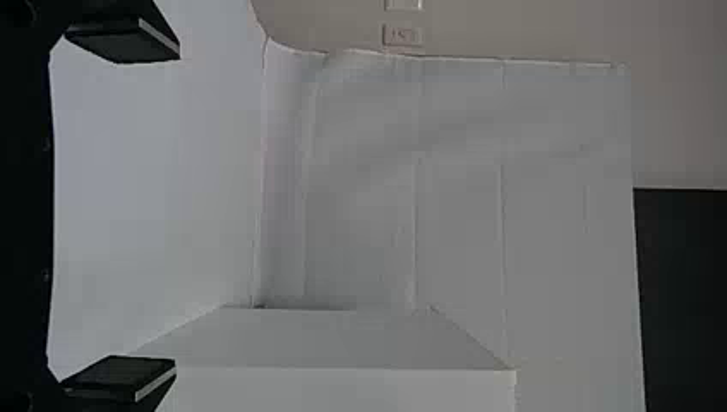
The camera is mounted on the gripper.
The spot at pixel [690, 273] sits 40 inches from the camera.
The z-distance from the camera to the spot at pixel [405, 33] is 44 inches.
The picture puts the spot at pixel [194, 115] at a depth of 22 inches.
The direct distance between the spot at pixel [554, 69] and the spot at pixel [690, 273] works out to 27 inches.
